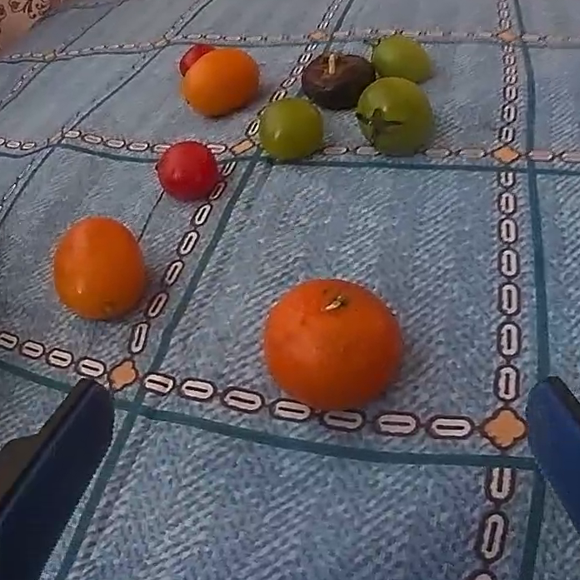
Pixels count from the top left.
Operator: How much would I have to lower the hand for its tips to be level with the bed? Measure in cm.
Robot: 2.1 cm.
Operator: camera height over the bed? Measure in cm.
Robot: 13.7 cm.
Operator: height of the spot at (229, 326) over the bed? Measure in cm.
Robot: 0.0 cm.
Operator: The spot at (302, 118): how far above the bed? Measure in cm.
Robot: 1.9 cm.
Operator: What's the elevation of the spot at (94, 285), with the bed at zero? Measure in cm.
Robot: 2.1 cm.
